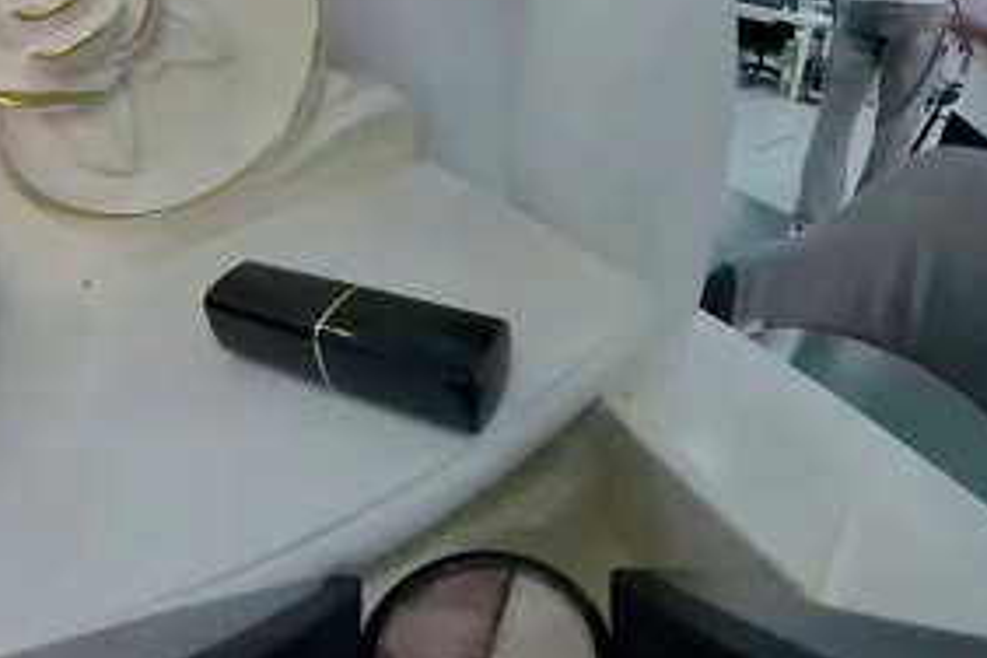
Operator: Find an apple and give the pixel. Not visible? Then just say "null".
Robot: null
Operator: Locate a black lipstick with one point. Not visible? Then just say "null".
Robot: column 358, row 341
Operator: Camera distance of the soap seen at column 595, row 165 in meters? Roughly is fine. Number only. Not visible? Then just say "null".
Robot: null
